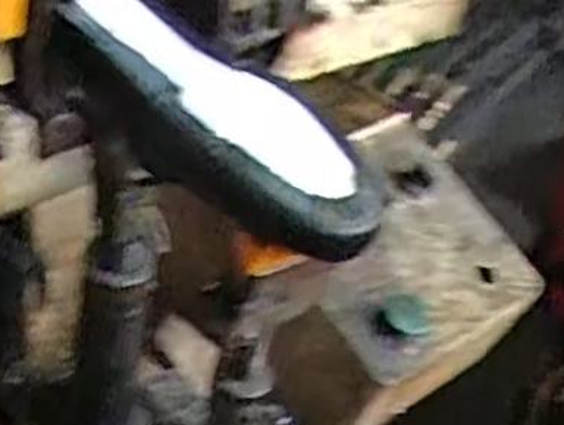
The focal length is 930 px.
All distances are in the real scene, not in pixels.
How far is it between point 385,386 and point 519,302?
0.18 metres

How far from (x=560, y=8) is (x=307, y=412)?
44.8 centimetres

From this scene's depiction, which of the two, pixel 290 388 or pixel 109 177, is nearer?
pixel 109 177

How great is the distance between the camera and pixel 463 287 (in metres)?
0.89

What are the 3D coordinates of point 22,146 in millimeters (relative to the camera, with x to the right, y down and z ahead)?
(-252, -65, 898)

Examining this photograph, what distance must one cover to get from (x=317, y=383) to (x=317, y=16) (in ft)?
1.09

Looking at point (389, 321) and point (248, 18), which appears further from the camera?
point (389, 321)

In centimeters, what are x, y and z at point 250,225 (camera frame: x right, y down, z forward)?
(-1.9, 0.8, 54.8)

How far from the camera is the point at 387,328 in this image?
2.705 feet

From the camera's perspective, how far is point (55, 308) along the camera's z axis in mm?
937

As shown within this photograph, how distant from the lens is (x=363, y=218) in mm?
507

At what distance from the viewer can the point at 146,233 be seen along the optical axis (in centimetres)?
68.1

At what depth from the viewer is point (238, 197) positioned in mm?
538

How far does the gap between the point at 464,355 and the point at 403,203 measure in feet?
0.50

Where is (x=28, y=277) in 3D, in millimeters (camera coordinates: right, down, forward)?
(-255, 65, 923)

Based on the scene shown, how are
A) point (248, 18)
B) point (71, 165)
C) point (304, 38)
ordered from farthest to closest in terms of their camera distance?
point (71, 165)
point (304, 38)
point (248, 18)

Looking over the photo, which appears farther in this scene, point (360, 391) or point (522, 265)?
point (522, 265)

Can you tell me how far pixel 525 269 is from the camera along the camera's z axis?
0.92m

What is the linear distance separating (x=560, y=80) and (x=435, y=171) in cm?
31.0

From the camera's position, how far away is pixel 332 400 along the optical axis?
85.3 centimetres

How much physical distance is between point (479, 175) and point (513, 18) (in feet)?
1.38

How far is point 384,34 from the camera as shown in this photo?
815 millimetres

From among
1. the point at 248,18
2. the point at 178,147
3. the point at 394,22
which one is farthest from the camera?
the point at 394,22
